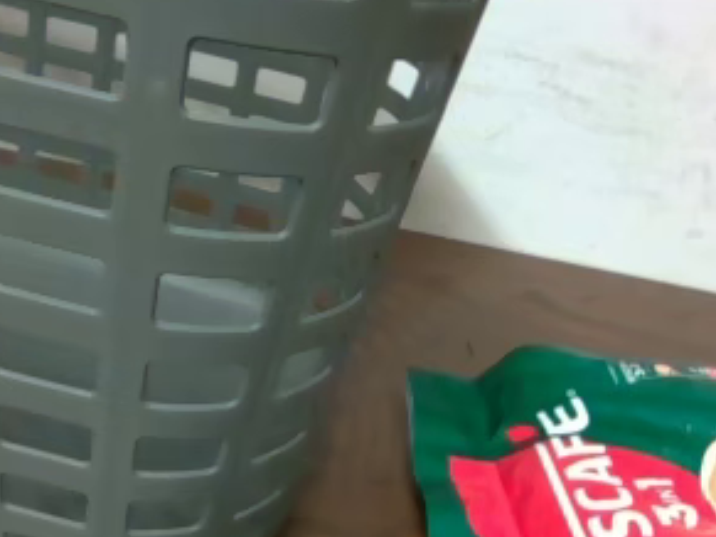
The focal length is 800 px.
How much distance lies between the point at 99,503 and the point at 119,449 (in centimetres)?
2.2

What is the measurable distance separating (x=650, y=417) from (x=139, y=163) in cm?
27.3

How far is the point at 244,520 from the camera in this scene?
22.2 centimetres

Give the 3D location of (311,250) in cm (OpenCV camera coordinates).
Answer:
(-1.0, -0.4, 16.4)

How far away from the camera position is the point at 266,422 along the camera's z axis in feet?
0.645

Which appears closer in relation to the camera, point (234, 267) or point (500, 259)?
point (234, 267)

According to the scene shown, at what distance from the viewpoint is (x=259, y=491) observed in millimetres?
218

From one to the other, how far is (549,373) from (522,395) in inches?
0.63

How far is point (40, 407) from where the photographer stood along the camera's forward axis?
0.185 m

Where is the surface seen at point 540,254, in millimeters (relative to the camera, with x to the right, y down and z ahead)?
(143, -10, 657)

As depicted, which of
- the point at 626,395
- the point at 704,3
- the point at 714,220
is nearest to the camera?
the point at 626,395

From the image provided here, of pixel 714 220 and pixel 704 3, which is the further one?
pixel 714 220

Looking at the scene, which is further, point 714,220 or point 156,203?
point 714,220

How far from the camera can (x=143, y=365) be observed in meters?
0.173

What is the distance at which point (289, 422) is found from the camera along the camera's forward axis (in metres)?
0.205

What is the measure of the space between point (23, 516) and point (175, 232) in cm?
10.9

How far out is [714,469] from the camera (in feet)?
1.059

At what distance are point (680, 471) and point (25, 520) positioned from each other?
249 millimetres

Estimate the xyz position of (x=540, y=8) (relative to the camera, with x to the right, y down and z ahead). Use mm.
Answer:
(124, -178, 579)

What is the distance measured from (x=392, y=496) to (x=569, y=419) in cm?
8.6

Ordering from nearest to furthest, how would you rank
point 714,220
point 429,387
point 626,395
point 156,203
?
1. point 156,203
2. point 626,395
3. point 429,387
4. point 714,220

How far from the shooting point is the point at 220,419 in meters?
0.186

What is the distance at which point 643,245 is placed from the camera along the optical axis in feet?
2.155
